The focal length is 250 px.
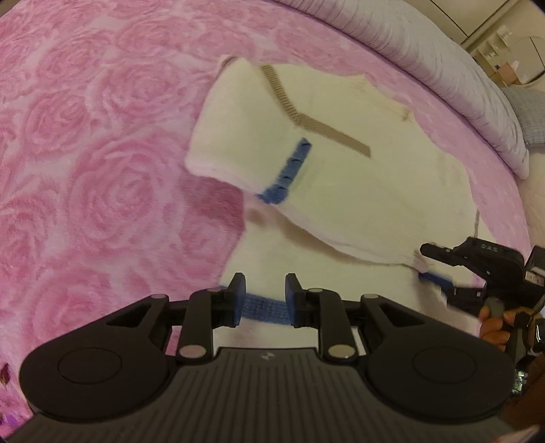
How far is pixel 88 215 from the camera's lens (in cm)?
18.2

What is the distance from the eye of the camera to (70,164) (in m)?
0.19

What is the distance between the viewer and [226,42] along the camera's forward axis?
1.070 feet

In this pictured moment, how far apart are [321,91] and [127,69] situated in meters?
0.28

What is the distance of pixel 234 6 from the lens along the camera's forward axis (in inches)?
14.86

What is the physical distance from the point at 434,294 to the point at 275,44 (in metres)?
0.47

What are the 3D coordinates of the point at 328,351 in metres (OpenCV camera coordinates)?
(0.016, 0.037, 0.061)

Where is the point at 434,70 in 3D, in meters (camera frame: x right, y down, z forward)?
(0.473, -0.413, 0.519)

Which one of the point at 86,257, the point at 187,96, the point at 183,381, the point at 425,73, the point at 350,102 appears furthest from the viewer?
the point at 425,73

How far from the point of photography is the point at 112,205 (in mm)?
195

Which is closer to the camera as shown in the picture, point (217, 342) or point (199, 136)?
point (217, 342)

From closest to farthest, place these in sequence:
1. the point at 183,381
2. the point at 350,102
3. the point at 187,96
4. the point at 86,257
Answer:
the point at 183,381, the point at 86,257, the point at 187,96, the point at 350,102

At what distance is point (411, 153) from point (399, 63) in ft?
1.16

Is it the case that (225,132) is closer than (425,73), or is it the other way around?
(225,132)

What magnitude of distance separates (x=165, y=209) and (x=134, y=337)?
0.17 m

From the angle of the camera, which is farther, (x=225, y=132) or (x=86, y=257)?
(x=225, y=132)

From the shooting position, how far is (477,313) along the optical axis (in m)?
0.21

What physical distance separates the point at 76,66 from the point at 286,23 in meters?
0.40

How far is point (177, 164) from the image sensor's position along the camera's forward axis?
0.23m

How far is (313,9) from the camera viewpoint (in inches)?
17.38

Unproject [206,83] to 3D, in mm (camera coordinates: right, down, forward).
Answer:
(-78, -167, 284)

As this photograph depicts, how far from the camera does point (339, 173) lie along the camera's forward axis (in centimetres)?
29.0

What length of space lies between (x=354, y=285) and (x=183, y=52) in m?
0.37
